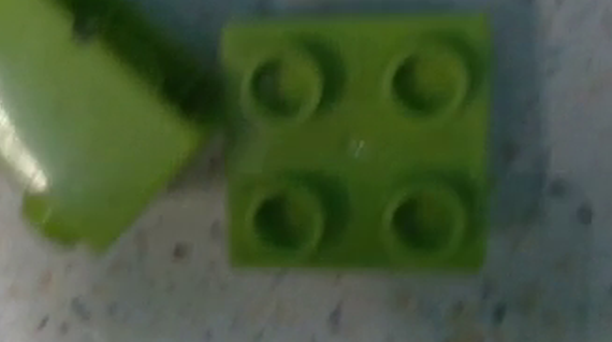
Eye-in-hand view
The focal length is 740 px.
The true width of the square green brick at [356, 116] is 3.1 centimeters.
